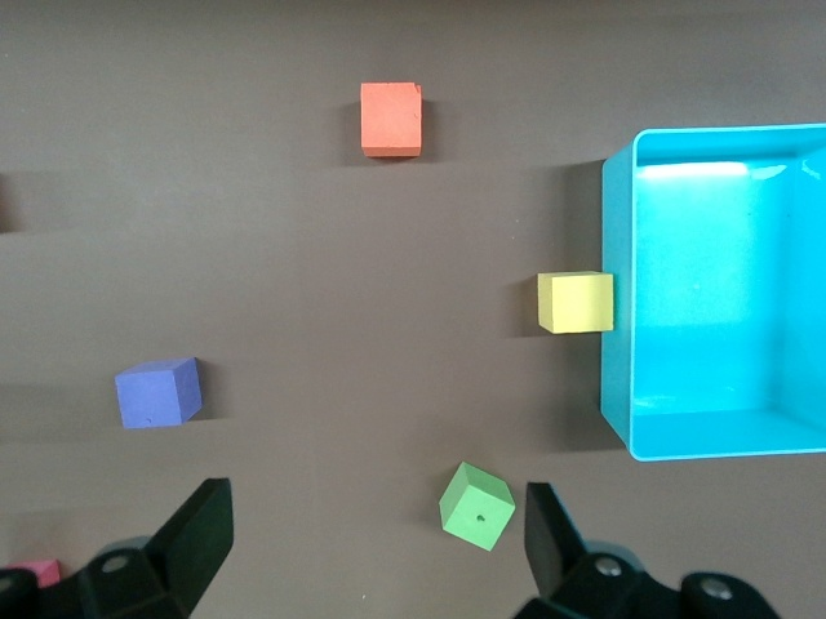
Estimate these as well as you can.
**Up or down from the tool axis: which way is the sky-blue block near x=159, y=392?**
down

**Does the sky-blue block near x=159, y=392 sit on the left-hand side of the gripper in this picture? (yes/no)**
yes

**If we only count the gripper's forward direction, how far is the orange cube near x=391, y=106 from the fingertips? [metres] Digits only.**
0.352

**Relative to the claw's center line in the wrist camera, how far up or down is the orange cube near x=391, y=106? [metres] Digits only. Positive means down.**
-0.222

